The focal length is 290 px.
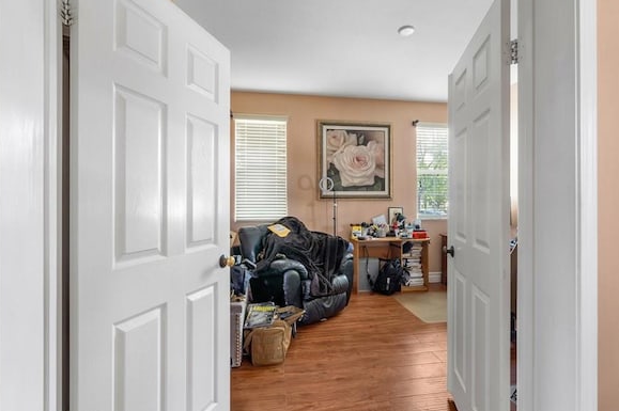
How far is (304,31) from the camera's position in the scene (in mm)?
2375

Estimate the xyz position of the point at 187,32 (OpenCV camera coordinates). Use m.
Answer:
(-0.50, -0.72, 1.21)

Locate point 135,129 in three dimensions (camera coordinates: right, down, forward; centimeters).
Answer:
(-59, -26, 101)

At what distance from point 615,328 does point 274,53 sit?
2.92 metres

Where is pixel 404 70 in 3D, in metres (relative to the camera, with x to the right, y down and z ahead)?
(1.04, -1.47, 3.13)

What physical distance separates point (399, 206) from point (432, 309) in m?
1.50

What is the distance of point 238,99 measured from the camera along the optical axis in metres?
3.84

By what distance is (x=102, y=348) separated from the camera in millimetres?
935

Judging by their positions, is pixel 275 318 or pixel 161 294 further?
pixel 275 318

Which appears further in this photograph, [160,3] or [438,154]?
[438,154]

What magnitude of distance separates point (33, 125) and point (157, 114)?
0.38 meters

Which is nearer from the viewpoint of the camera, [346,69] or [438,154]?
[346,69]

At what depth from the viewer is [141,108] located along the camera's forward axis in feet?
3.39

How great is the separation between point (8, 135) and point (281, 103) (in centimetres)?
345

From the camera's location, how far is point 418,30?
234cm

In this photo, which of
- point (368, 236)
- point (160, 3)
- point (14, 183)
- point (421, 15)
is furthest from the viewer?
point (368, 236)

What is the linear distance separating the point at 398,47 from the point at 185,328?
108 inches

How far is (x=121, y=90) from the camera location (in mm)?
967

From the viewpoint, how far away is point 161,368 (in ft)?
3.77

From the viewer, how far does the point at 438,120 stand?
419 centimetres

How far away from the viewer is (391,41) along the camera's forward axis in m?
2.50

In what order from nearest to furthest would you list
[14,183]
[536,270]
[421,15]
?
[14,183] < [536,270] < [421,15]

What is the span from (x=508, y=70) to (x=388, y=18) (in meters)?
1.46
